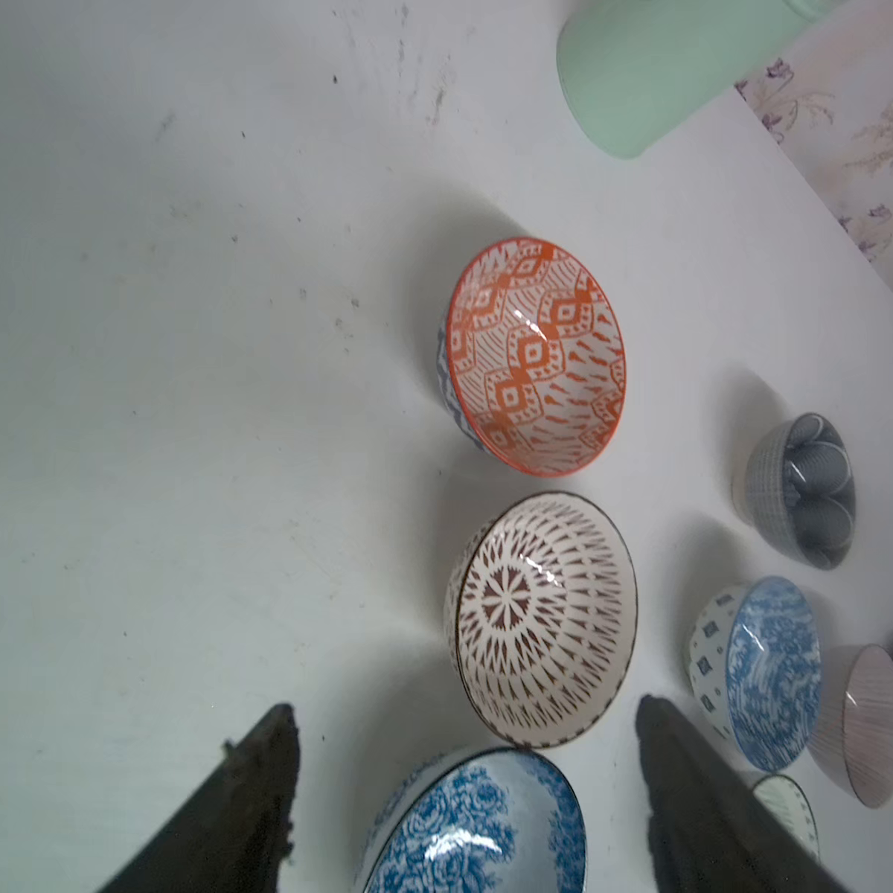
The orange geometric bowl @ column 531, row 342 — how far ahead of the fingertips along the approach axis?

around 23.9 centimeters

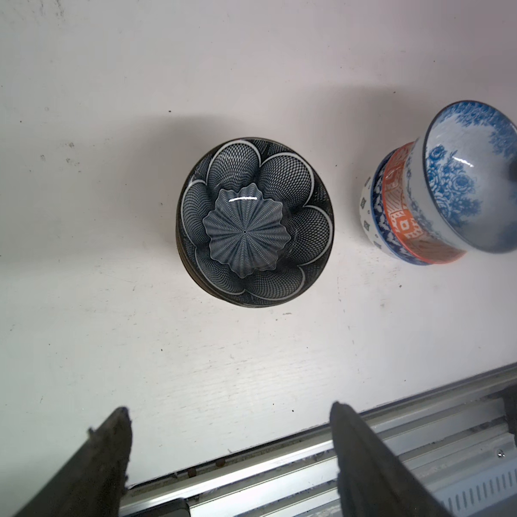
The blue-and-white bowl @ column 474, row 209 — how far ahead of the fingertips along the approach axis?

around 19.1 centimeters

